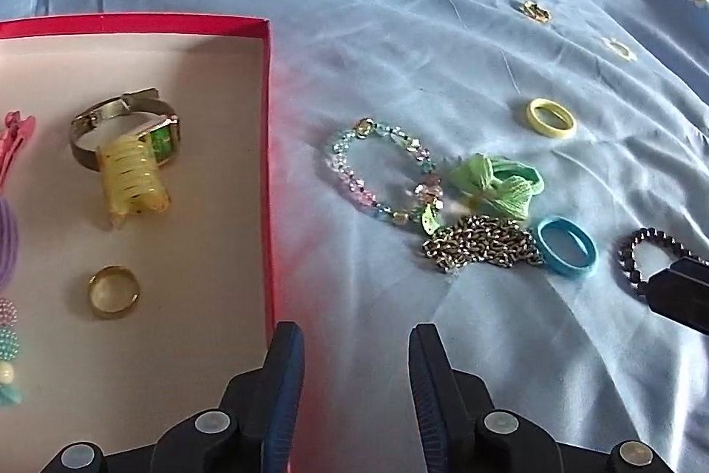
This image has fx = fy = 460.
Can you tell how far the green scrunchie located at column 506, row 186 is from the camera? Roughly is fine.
Depth: 23 centimeters.
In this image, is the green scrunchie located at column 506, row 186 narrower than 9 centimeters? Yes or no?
Yes
